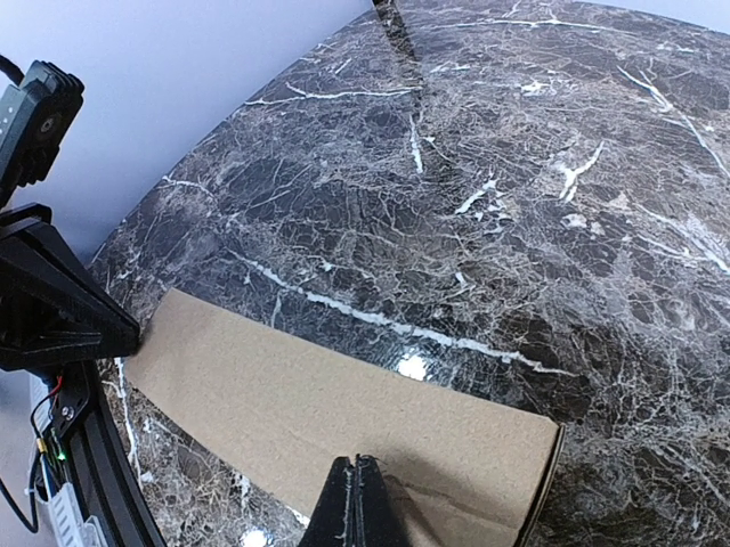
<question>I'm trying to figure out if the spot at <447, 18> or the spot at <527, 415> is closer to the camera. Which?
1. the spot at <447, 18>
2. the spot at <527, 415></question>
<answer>2</answer>
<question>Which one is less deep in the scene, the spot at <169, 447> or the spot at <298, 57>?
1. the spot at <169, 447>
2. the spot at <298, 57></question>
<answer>1</answer>
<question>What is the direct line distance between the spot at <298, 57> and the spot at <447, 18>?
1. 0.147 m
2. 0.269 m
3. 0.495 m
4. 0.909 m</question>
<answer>2</answer>
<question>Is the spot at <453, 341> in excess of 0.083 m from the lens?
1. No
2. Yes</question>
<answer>2</answer>
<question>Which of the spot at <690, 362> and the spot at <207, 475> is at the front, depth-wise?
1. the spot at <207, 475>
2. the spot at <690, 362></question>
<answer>2</answer>
